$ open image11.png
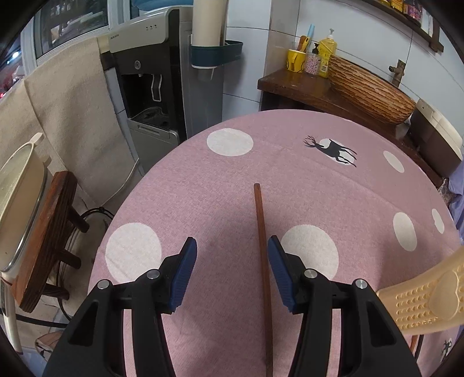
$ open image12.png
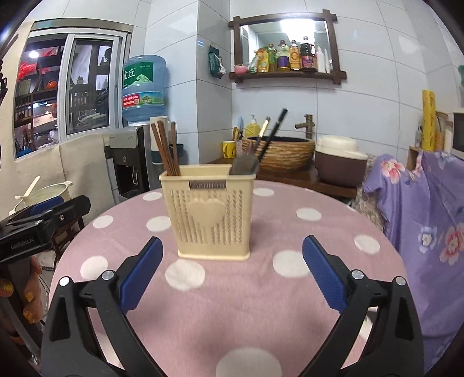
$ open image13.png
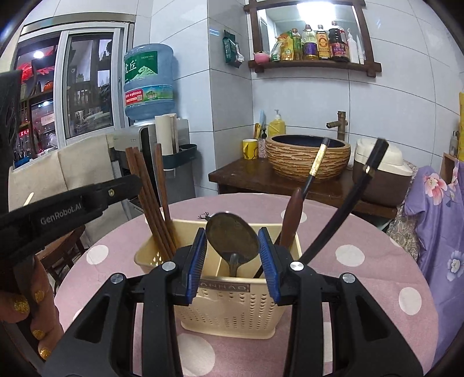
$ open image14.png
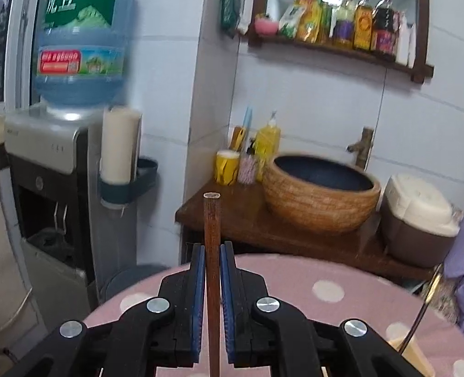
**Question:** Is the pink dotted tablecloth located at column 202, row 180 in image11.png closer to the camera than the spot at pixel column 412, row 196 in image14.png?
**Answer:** yes

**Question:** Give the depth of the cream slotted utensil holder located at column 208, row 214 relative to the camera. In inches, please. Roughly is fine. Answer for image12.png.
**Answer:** around 10 inches

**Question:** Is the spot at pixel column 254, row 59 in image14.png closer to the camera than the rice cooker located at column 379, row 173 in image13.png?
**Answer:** no

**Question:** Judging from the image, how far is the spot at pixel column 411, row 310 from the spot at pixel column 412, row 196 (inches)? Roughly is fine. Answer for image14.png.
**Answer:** around 11 inches

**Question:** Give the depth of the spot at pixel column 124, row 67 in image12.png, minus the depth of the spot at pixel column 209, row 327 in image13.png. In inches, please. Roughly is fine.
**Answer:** 20 inches

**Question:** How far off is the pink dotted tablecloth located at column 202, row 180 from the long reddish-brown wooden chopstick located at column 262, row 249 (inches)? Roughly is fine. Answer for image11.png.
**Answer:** around 4 inches

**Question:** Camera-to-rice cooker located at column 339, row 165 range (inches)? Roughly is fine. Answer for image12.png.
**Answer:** around 23 inches

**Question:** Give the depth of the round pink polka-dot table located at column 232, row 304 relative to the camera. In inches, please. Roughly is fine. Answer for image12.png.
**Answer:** around 8 inches

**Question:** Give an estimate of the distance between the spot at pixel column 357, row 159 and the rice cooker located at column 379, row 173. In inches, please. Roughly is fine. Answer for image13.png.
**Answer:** around 4 inches

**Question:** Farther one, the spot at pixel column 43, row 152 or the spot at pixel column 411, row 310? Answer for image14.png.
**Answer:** the spot at pixel column 43, row 152

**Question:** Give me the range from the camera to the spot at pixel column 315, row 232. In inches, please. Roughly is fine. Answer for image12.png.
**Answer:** around 14 inches

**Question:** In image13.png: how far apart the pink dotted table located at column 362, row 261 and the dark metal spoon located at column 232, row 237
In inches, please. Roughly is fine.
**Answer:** around 13 inches

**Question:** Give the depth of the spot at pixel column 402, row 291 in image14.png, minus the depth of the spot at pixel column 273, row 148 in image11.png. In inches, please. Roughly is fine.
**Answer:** 12 inches

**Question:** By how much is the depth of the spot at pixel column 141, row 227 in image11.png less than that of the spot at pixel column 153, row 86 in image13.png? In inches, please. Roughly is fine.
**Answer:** 19 inches

